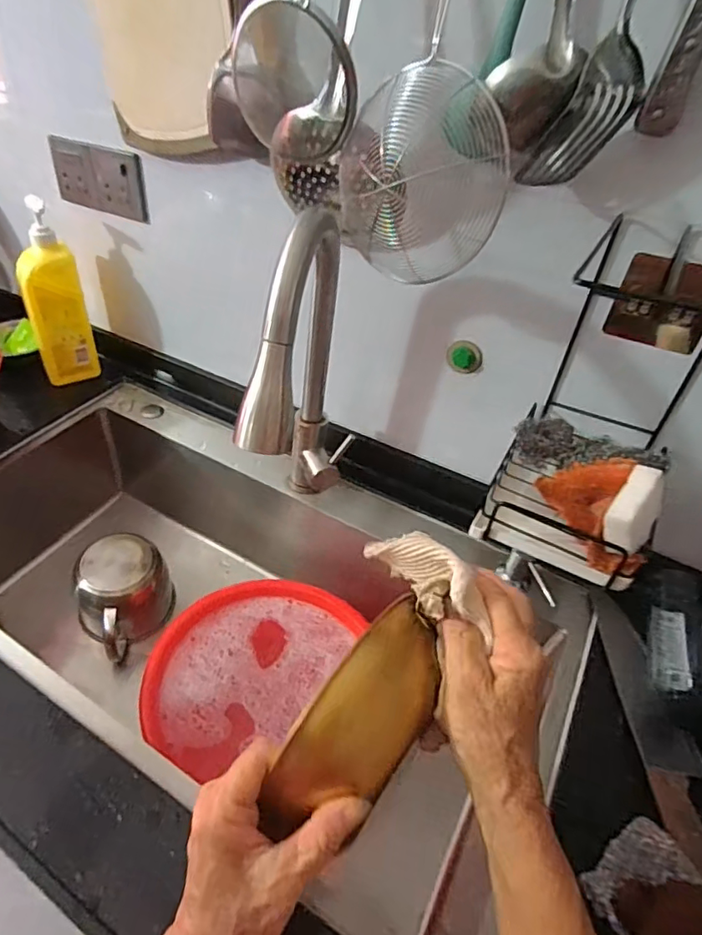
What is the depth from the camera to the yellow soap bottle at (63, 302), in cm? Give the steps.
Edge pixels: (26, 195), (74, 383)
True span parallel to the image plane ~ 30.0 cm
Apparent span = sqrt((74 - 26)**2 + (383 - 195)**2) = 194 px
Focal length ~ 550 px
Depth = focal length * true span / apparent span = 550 * 30.0 / 194 = 85.1 cm
